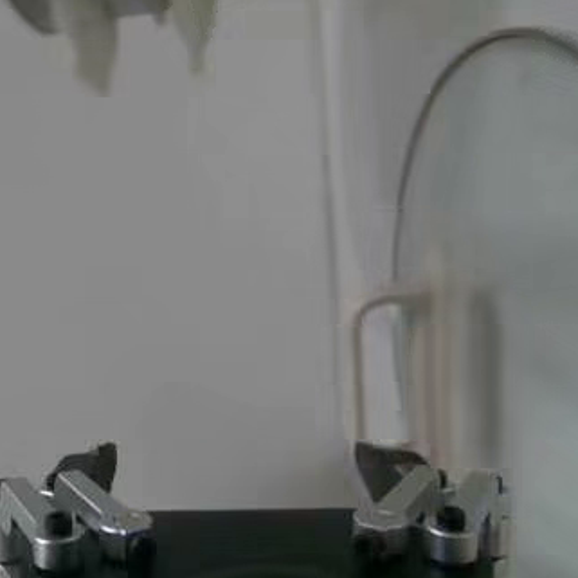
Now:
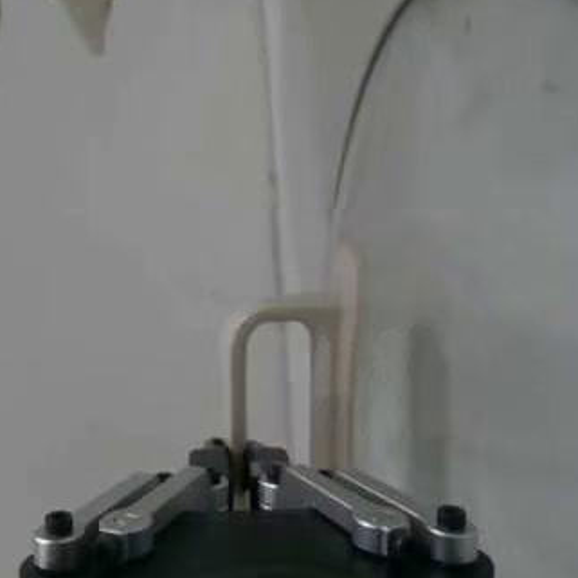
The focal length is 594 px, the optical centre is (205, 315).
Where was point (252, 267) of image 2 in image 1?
[308, 245]
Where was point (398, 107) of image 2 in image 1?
[460, 127]
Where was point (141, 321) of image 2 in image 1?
[207, 294]
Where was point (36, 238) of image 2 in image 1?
[113, 221]
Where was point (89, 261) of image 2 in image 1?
[160, 242]
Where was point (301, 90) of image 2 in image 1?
[360, 90]
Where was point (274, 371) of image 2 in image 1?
[327, 339]
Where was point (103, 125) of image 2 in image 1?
[172, 117]
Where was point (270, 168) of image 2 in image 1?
[325, 154]
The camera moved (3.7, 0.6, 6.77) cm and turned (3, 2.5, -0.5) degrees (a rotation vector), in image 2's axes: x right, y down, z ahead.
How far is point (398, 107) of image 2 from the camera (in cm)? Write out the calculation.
Same point in image 1: (460, 127)
Lens distortion: small
Corrected for the turn = (460, 127) rotated by (-3, -2.5, 0.5) degrees = (428, 166)
Shift in y = 166 - 107 = 59 px
Pixels from centre = 166 - 315 = -149 px
Depth = (focal length × move down - pixels from centre × move ahead) / shift = (594 × 0.6 - (-149) × 6.77) / 59 = (356.4 - (-1008.73)) / 59 = 1365.13 / 59 = 23.1 cm
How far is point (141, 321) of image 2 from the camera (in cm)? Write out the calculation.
Same point in image 1: (207, 294)
Lens distortion: small
Corrected for the turn = (207, 294) rotated by (-3, -2.5, 0.5) degrees = (181, 325)
Shift in x = 181 - 141 = 40 px
Pixels from centre = 181 - 205 = -24 px
Depth = (focal length × move right - pixels from centre × move ahead) / shift = (594 × 3.7 - (-24) × 6.77) / 40 = (2197.8 - (-162.48)) / 40 = 2360.28 / 40 = 59.0 cm
